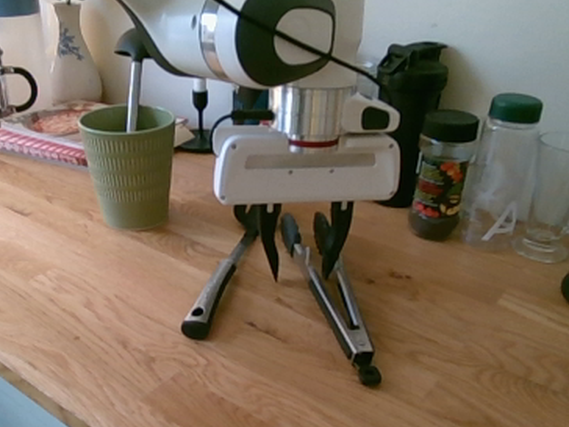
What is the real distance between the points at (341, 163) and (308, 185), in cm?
4.1
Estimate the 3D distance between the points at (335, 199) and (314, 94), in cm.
12.3
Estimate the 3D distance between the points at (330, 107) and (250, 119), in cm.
8.3
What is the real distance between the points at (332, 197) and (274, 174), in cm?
7.0
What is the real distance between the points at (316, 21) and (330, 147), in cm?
14.0
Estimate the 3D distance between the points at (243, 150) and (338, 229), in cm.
14.3
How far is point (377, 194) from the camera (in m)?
0.666
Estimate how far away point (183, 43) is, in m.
0.553
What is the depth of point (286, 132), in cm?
61.3
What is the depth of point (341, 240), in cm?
69.2
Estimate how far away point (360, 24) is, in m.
0.581
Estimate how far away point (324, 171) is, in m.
0.648
